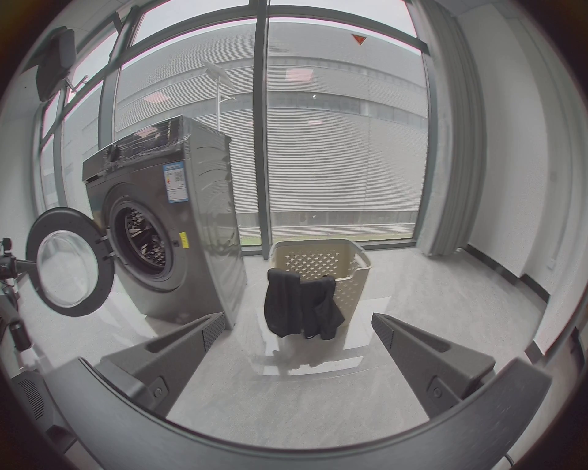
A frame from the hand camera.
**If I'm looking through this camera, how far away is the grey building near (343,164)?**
about 111.4 centimeters

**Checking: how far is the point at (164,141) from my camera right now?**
about 31.0 centimeters

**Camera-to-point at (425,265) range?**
about 107.1 centimeters

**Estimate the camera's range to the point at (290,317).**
about 49.6 centimeters

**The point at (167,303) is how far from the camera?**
about 55.7 centimeters

